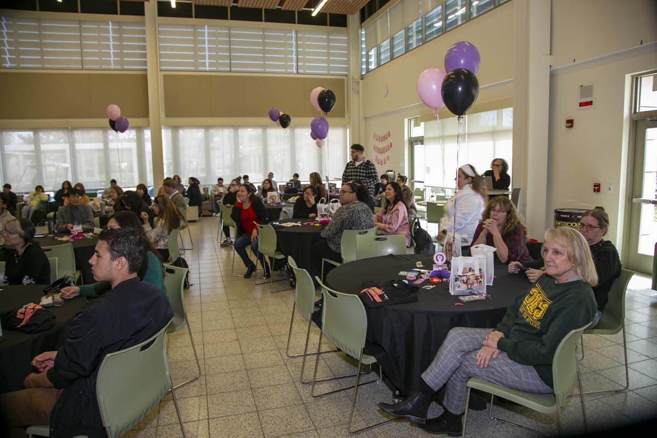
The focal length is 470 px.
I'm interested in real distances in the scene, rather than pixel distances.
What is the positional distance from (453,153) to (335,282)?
8492mm

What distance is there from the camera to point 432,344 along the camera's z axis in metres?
2.71

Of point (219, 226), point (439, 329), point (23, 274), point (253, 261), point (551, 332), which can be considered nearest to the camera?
point (551, 332)

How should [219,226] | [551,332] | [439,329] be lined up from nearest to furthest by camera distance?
[551,332] → [439,329] → [219,226]

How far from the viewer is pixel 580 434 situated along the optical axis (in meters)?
0.41

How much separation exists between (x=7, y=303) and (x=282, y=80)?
13.1 m

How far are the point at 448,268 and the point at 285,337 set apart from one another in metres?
1.67

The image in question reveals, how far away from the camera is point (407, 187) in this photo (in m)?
6.30

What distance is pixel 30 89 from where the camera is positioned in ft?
44.8

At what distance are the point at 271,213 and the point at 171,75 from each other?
790cm

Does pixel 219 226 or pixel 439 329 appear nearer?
pixel 439 329

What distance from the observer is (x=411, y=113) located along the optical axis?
12258mm

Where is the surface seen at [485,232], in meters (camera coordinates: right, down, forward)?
(1.24, 0.11, 3.73)

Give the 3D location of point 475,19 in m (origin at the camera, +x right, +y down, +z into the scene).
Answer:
(2.90, -3.94, 9.32)

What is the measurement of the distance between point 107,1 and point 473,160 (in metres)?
11.6

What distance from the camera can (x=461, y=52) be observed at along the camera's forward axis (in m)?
5.48

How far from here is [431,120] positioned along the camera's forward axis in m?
11.4

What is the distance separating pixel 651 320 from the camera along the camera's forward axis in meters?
4.45

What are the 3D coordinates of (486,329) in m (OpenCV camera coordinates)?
(0.88, 0.61, 2.63)

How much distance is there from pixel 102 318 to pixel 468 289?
2039 millimetres

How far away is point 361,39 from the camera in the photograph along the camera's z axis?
15.3 metres

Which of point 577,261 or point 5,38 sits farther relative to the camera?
point 5,38

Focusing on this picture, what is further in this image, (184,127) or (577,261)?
(184,127)
